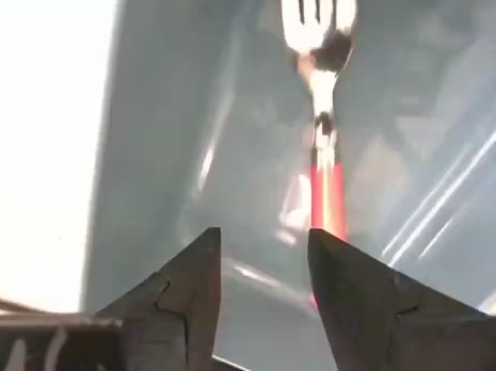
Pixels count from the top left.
Operator: Which horizontal and vertical shift centers the end effector on the red-handled metal fork at 322,147?
1) right: 3.1 cm and up: 1.5 cm
2) left: 3.1 cm and up: 1.5 cm
Robot: 1) right: 3.1 cm and up: 1.5 cm
Operator: What's the approach-axis offset to the red-handled metal fork at 322,147 from the fingertips?
1) 6.1 cm
2) 3.5 cm
3) 2.0 cm
Robot: 1) 6.1 cm
